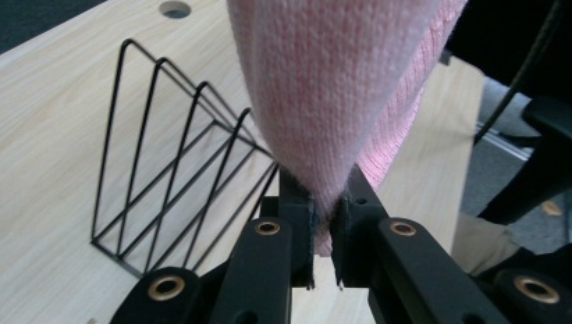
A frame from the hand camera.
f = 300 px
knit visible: YES
